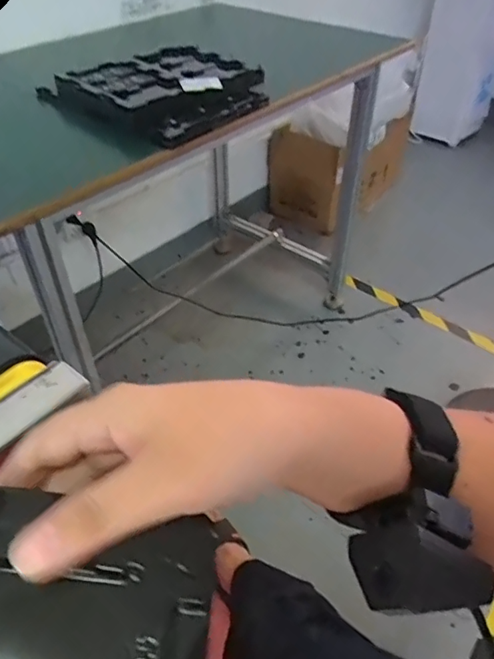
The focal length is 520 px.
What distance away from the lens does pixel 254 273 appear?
170.4 centimetres

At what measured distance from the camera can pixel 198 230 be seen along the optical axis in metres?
1.749

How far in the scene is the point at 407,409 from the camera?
0.248 meters

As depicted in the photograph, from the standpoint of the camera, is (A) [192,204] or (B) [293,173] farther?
(B) [293,173]

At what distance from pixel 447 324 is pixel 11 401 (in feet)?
4.596

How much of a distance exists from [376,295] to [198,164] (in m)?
0.688

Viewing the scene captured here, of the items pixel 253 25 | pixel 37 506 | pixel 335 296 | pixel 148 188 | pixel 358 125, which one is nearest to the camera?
pixel 37 506

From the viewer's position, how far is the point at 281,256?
1635 millimetres

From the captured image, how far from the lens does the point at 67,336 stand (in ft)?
2.607

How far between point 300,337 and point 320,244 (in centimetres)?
56.1

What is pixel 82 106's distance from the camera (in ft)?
2.718

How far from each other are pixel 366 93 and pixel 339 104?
44.1 cm

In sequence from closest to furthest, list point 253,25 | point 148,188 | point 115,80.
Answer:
point 115,80
point 253,25
point 148,188

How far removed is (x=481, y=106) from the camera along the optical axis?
2206mm

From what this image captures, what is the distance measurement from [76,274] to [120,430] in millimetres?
1392

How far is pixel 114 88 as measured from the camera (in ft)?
2.616

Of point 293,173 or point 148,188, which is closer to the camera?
point 148,188

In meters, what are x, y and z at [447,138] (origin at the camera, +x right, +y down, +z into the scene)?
(0.984, -0.942, 2.555)

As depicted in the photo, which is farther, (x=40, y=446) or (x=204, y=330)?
(x=204, y=330)

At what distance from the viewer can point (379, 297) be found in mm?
1681

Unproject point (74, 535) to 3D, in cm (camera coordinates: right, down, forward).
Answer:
(-6.0, 7.2, 18.1)

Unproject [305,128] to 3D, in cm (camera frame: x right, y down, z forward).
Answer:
(19.2, -66.0, 170.8)

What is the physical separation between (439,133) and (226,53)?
148.4cm
